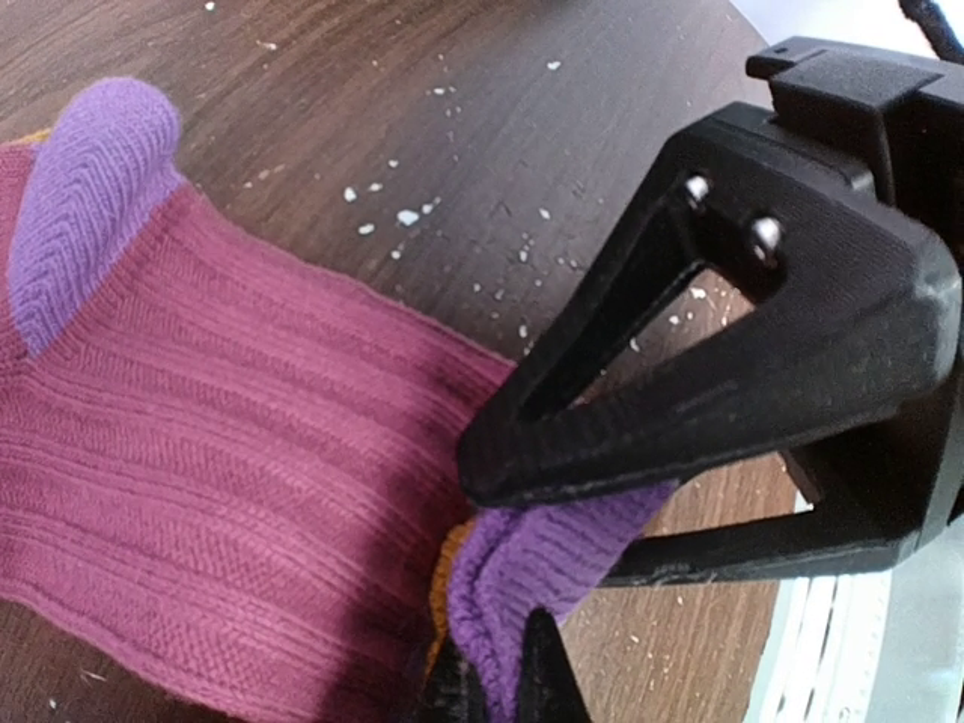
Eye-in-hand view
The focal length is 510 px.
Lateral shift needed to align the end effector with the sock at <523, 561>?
0.004 m to the right

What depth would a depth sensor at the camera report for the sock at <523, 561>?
Approximately 0.083 m

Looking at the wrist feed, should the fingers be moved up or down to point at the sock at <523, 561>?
Up

